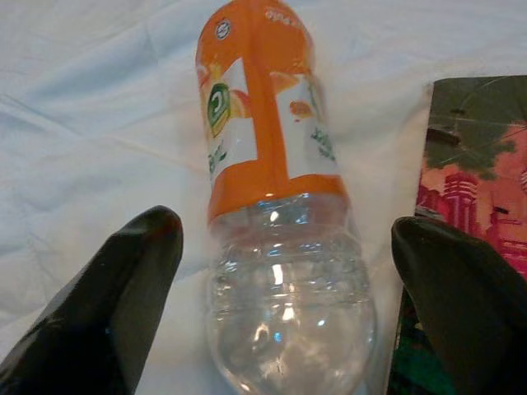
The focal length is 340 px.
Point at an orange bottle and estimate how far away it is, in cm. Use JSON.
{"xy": [272, 206], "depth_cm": 11.3}
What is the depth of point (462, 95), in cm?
15.1
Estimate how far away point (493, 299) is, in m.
0.063
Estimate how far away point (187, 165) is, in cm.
16.9
